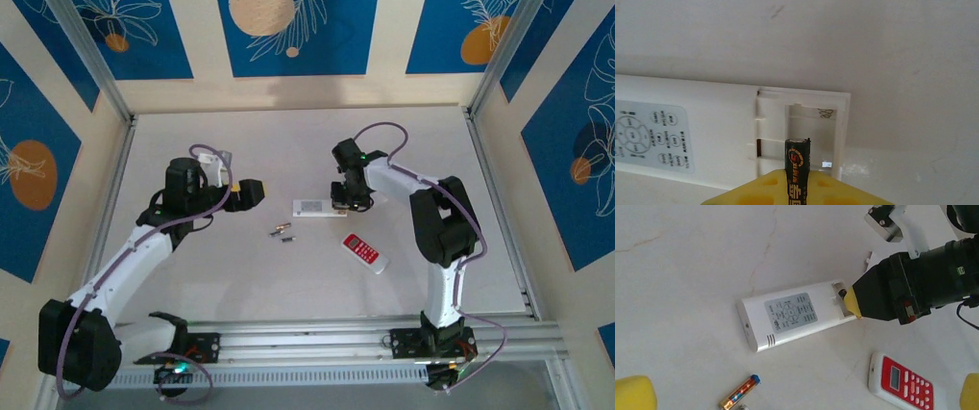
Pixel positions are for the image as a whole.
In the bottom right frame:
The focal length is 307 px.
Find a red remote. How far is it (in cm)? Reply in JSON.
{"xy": [909, 386], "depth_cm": 38.2}
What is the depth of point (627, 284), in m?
0.265
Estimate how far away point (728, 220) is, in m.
0.353
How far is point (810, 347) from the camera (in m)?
0.345
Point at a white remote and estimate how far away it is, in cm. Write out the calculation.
Pixel: (790, 316)
Endpoints: (788, 288), (803, 336)
Size in pixels = √((803 - 788)² + (336 - 288)²) = 50 px
Actual size ≈ 5.4 cm
Depth = focal length · actual size / size in pixels = 307 · 5.4 / 50 = 33.2 cm
